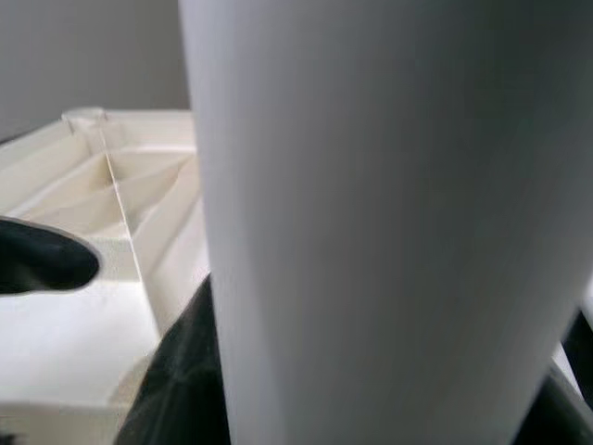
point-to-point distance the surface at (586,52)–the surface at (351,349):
5 centimetres
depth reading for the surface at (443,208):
5 centimetres
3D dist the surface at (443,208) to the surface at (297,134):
2 centimetres
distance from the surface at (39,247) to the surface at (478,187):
11 centimetres
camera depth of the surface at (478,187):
5 centimetres
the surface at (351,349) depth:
6 centimetres
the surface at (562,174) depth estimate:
5 centimetres
